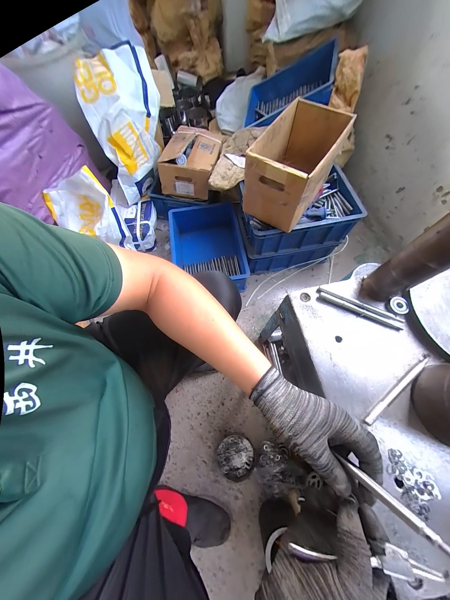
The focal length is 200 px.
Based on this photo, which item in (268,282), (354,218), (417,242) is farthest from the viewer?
(268,282)

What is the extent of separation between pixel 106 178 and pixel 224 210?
60.4 centimetres

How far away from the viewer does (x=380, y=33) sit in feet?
2.756

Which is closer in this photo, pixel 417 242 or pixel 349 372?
pixel 417 242

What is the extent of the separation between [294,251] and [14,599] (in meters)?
0.902

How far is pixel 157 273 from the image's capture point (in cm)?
31.6

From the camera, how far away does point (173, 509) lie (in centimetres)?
56.9

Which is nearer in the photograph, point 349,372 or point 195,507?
point 349,372

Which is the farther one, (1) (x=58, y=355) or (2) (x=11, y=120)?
(2) (x=11, y=120)

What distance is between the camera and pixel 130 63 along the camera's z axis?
0.772 metres

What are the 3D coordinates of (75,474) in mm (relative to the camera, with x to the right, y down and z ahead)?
(-166, 195, 229)

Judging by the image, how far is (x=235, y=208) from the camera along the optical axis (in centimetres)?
91.4

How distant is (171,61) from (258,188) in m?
1.464

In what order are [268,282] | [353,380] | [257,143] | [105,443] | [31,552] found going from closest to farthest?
[31,552] → [105,443] → [353,380] → [257,143] → [268,282]

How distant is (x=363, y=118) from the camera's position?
40.54 inches

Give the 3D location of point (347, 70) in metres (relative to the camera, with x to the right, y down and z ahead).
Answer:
(0.451, -0.842, 0.753)

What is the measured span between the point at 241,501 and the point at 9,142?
4.307 ft

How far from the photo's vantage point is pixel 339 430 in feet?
0.777

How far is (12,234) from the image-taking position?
18.1 centimetres

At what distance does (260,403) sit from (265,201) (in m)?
0.588

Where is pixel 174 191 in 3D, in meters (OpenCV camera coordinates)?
(-0.224, -0.478, 0.905)

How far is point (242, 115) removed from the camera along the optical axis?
1.028 meters

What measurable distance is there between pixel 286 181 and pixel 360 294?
0.342 m
